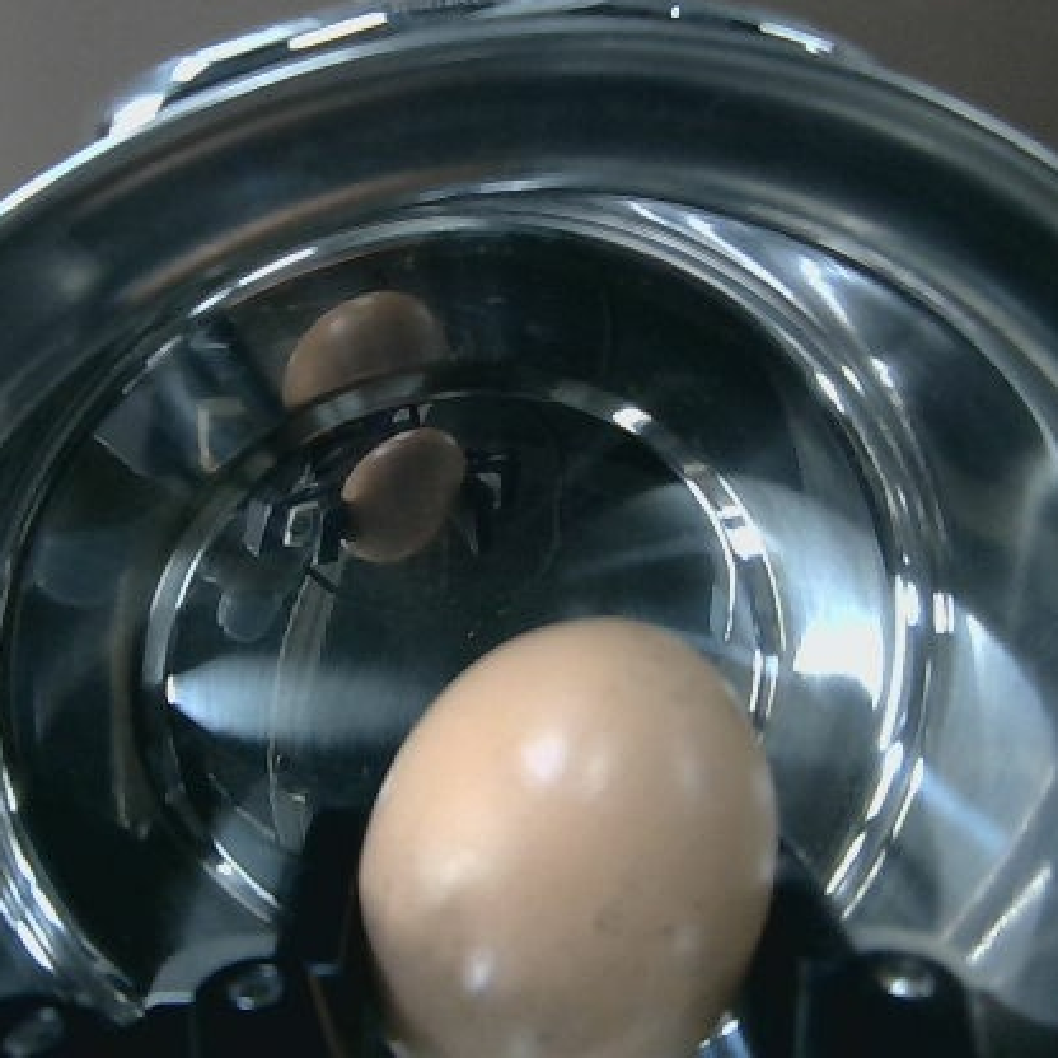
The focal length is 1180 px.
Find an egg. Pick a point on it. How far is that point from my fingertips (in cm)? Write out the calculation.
Where the fingertips would meet: at (537, 874), depth ≈ 16.0 cm
Egg: at (570, 858), depth ≈ 11.9 cm
Ahead = object depth - fingertip depth = 11.9 - 16.0 = -4.1 cm
Right of the fingertips ≈ 0.0 cm
Down from the fingertips ≈ -1.7 cm
Straight-line distance = √(ahead² + right² + down²) = √((-4.1)² + 0.0² + (-1.7)²) = 4.4 cm
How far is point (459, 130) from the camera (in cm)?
14.9
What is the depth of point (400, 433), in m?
0.23
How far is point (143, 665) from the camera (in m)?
0.23
